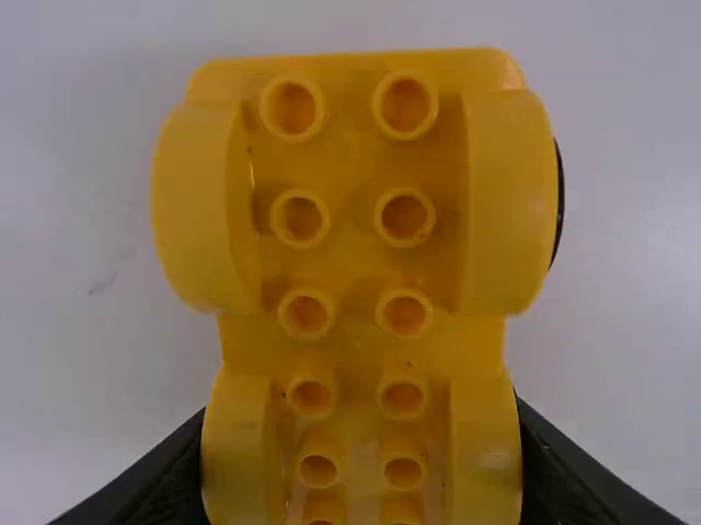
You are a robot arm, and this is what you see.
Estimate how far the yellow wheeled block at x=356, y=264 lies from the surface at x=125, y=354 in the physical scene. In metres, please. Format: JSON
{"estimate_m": 0.090}
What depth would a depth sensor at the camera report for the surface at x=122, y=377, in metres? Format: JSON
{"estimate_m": 0.126}
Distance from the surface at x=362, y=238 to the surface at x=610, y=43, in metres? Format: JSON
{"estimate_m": 0.089}
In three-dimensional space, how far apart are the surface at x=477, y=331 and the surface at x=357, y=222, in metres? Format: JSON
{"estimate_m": 0.028}
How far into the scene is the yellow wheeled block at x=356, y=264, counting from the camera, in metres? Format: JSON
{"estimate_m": 0.071}
